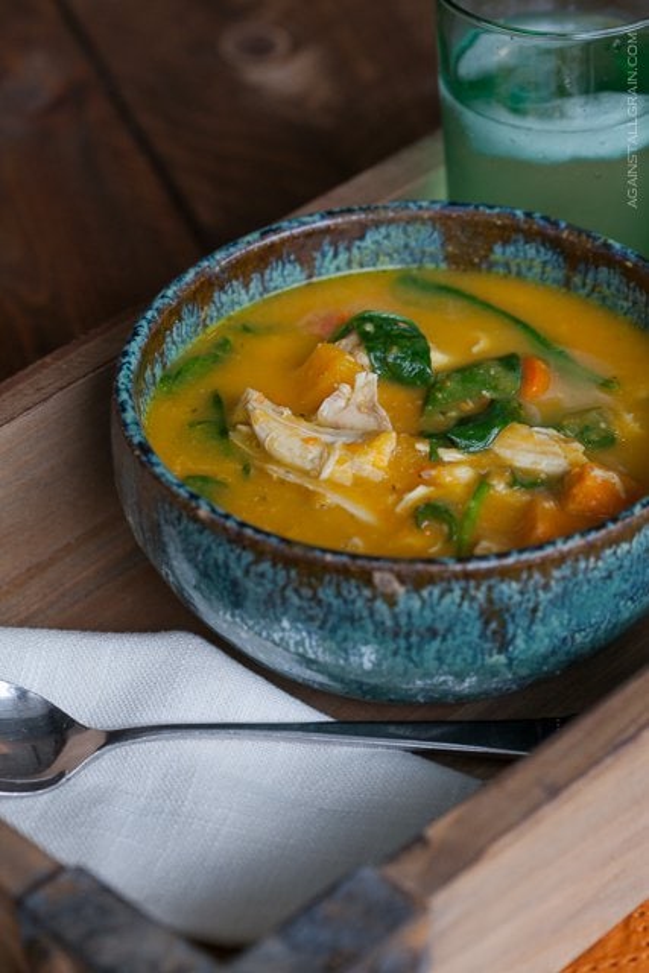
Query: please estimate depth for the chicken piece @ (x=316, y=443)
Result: 66.1 cm.
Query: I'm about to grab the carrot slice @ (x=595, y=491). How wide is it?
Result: 1.6 cm.
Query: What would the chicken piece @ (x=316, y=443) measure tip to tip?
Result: 4.0 cm.
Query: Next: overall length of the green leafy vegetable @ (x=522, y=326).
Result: 6.7 cm.
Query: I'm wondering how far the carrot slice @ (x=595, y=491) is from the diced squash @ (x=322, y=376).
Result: 8.5 cm.
